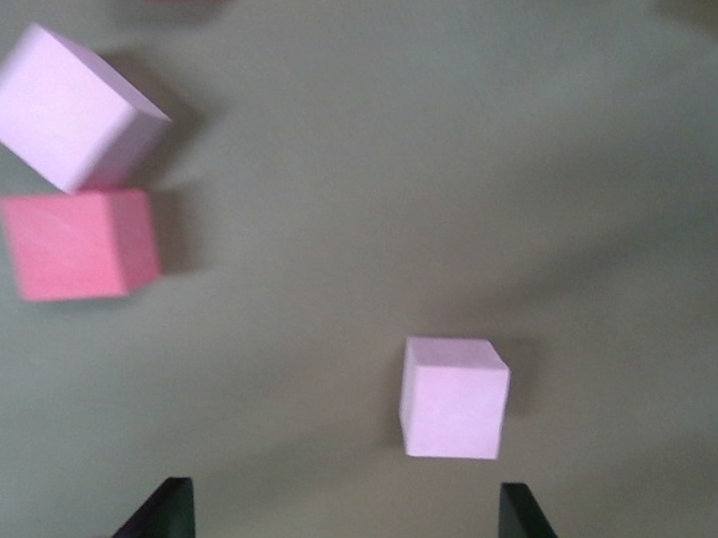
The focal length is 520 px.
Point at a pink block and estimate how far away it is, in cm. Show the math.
Location: (454, 377)
Endpoints: (452, 456), (457, 339)
Size in pixels = √((457 - 452)² + (456 - 339)²) = 117 px
Real size ≈ 8.0 cm
Distance from the camera = focal length · real size / size in pixels = 520 · 8.0 / 117 = 35.6 cm
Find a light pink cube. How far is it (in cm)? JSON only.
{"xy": [70, 116], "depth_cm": 27.7}
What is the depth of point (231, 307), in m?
0.369
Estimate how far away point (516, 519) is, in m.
0.130
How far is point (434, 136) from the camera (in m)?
0.344
